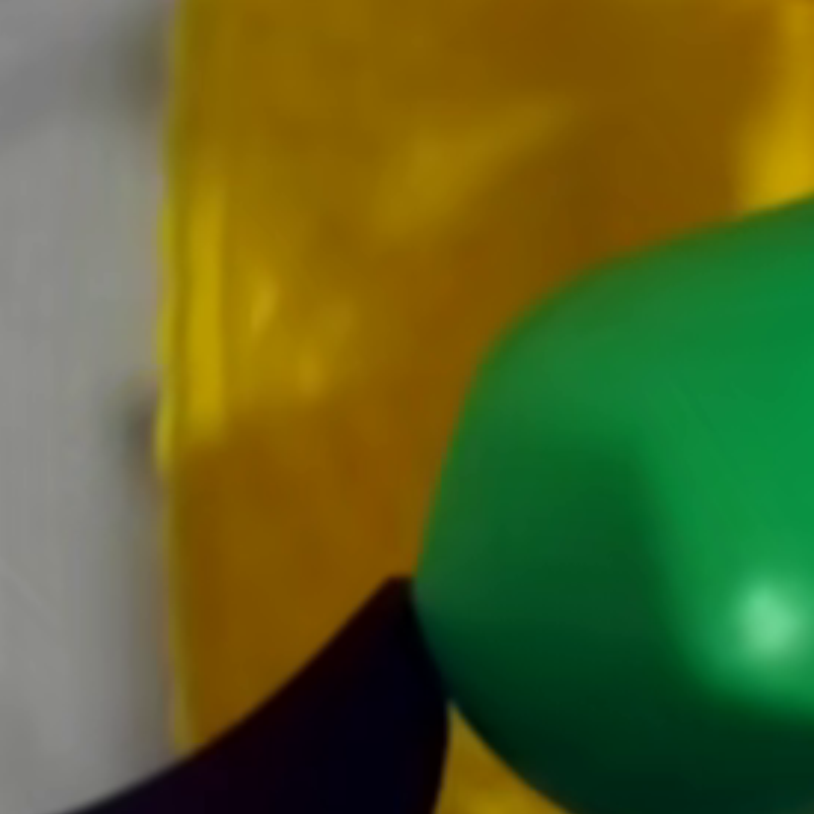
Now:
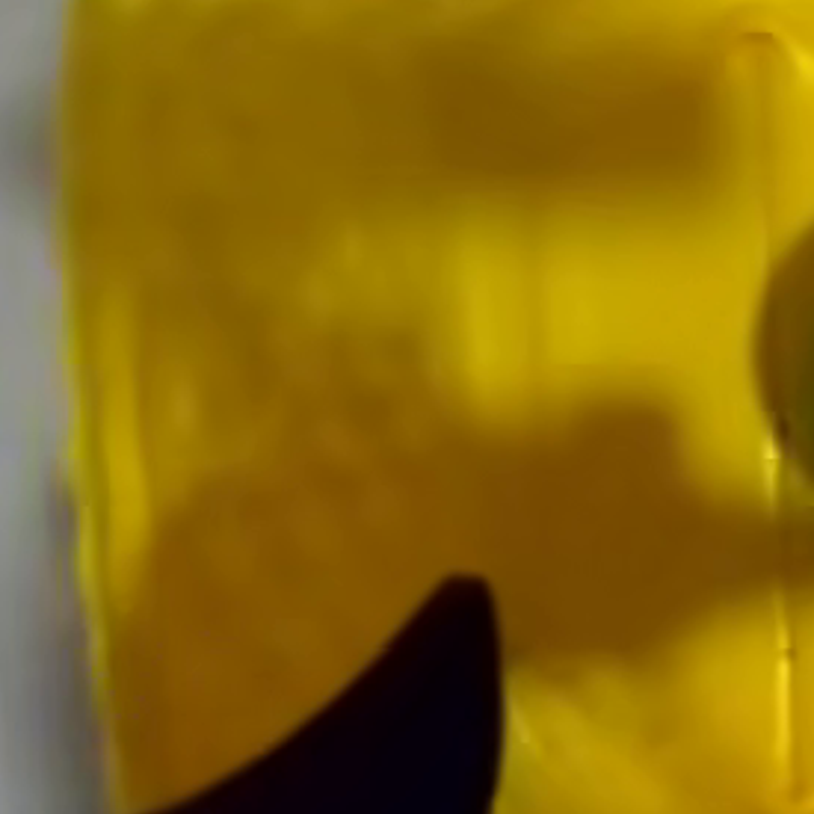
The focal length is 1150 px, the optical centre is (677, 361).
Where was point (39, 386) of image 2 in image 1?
[122, 287]
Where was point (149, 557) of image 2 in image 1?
[223, 438]
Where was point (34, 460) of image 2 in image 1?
[113, 356]
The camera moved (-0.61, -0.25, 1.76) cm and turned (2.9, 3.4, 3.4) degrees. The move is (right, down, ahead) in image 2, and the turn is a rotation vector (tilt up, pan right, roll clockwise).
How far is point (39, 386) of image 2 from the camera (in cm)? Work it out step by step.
In image 1: (122, 287)
Lens distortion: too large to triangulate
Depth ≈ 26.0 cm
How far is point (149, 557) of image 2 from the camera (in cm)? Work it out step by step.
In image 1: (223, 438)
Lens distortion: too large to triangulate
Depth ≈ 15.3 cm
